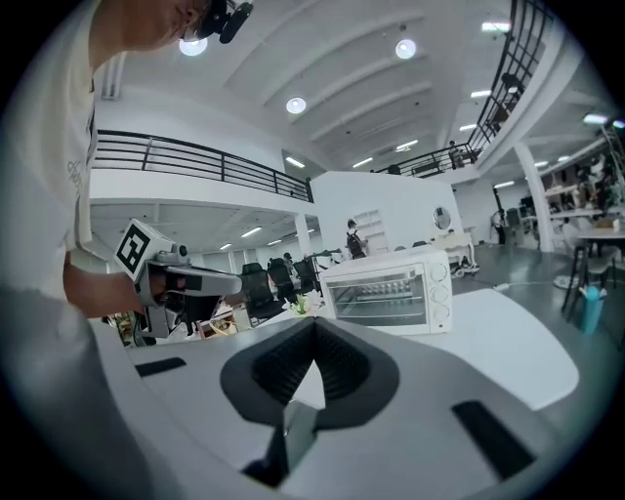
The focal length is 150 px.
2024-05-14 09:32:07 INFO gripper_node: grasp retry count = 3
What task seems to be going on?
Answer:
Using hand-held grippers at a table
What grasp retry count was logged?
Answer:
The logged grasp retry count was 3.
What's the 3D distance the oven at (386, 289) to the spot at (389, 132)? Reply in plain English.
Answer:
The segment joining the oven at (386, 289) and the spot at (389, 132) has a length of 7.97 metres.
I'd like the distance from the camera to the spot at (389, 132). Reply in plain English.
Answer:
Looking through the camera, the spot at (389, 132) is about 5.38 metres away.
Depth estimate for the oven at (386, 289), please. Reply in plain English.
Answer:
Measured from the camera, the oven at (386, 289) is 0.64 metres away.
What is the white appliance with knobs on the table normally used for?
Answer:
It is used for baking, toasting or heating food.
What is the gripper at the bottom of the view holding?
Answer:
Nothing that can be seen
